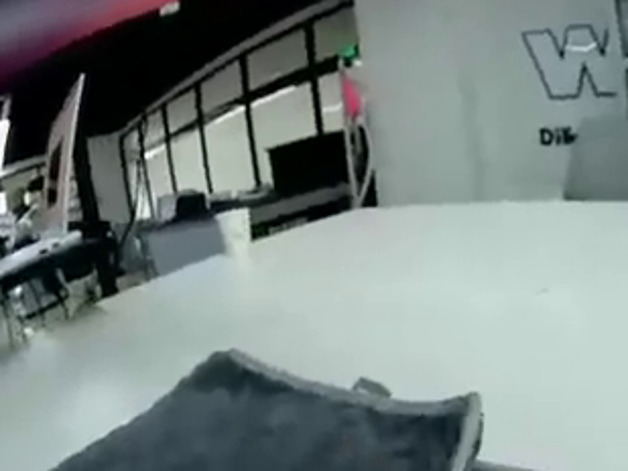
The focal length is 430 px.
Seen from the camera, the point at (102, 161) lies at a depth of 544.6cm.
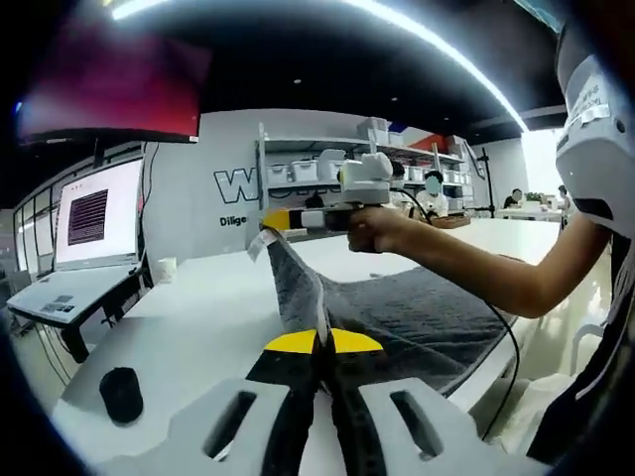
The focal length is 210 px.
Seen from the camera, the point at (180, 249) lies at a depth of 231.6cm.
